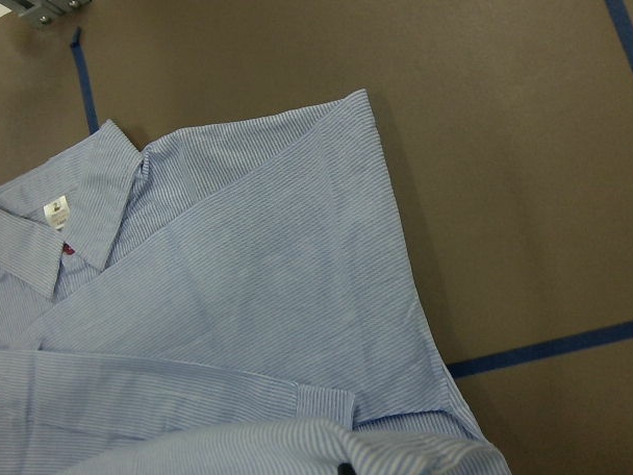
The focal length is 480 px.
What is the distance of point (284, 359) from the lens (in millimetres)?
348

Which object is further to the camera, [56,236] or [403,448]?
[56,236]

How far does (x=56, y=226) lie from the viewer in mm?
421

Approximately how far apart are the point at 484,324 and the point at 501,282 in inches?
1.15

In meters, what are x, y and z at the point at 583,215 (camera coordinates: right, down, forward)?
(0.169, -0.014, 0.301)

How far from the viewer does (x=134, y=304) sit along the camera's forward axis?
1.279 ft

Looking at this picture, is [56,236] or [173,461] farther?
[56,236]

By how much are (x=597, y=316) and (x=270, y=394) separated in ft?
0.73

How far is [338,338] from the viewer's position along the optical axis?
33.6 centimetres

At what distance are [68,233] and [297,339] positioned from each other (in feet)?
0.72

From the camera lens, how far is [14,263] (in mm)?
429

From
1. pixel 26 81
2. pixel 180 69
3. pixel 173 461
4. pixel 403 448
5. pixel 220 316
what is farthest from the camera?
pixel 26 81

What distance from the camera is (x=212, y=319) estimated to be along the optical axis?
368 mm

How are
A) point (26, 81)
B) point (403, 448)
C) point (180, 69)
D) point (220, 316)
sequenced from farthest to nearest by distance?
point (26, 81) > point (180, 69) > point (220, 316) > point (403, 448)

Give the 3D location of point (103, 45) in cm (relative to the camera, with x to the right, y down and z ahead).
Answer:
(-18.6, -16.8, 42.1)

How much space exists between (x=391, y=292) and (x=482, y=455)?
0.396 ft

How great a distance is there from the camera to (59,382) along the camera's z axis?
40.6 centimetres

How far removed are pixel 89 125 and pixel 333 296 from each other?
0.27 meters

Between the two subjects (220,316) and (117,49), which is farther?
(117,49)

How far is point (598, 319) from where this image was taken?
0.968 ft

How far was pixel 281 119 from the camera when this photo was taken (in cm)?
36.5

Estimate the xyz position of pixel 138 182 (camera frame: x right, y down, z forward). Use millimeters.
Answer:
(-144, -44, 392)

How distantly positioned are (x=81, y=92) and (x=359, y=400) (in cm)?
35.0
